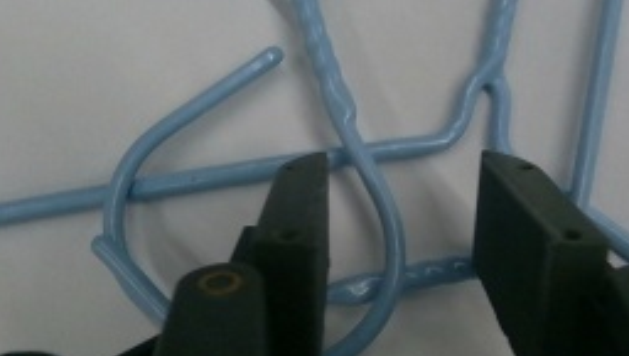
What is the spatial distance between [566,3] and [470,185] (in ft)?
0.166

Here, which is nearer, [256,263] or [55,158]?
[256,263]

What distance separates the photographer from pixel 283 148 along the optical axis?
0.121 metres

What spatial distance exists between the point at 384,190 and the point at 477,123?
0.027m

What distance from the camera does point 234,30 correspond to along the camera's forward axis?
0.126 m

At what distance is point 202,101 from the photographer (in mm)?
122

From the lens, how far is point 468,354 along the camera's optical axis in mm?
113

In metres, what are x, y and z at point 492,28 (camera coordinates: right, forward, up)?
(0.042, 0.122, 0.035)

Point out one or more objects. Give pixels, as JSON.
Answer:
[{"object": "hanger hook", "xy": [377, 202]}]

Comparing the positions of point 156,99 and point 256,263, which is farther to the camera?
point 156,99

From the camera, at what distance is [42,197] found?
0.121 m

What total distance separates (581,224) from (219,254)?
75 millimetres

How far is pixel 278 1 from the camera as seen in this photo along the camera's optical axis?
4.98 inches

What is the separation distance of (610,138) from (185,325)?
0.340 feet

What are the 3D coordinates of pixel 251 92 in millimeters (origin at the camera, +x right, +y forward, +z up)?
(-14, 123, 20)

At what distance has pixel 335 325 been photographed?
0.115 m

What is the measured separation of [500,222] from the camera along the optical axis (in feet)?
0.274
